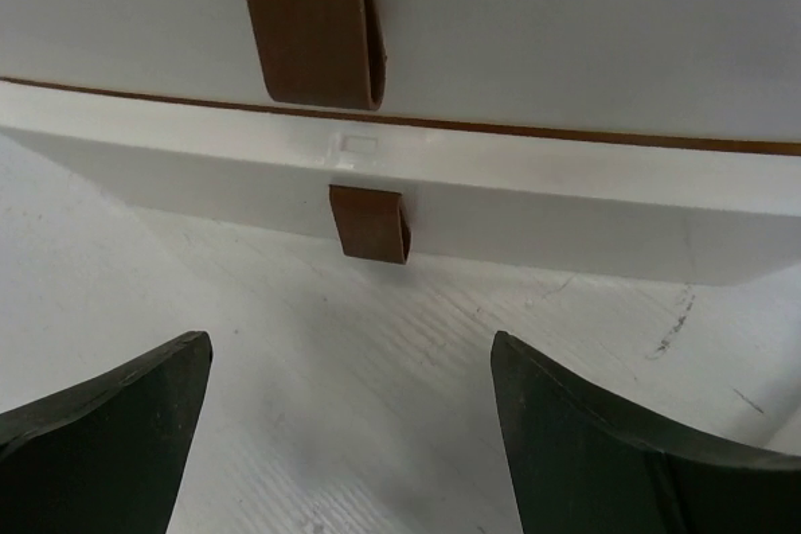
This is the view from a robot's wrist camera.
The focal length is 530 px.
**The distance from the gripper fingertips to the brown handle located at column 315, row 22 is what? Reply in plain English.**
About 88 mm straight-line.

